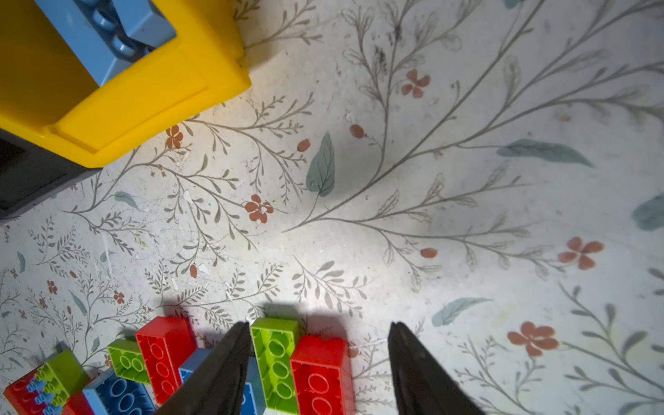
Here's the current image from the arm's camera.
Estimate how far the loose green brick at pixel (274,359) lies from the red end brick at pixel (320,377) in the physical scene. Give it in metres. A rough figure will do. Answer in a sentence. The distance is about 0.03 m.
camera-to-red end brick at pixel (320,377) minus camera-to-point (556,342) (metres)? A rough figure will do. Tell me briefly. 0.03 m more distance.
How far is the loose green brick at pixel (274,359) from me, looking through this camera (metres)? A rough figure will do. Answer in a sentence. Its depth is about 0.16 m.
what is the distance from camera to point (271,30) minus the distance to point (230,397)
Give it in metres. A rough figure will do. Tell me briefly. 0.05 m more distance.
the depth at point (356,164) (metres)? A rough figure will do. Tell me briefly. Around 0.13 m.
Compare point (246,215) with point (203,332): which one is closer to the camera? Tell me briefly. Closer: point (246,215)
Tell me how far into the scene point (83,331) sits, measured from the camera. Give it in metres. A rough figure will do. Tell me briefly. 0.25 m or so.
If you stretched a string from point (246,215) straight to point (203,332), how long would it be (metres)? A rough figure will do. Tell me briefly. approx 0.11 m
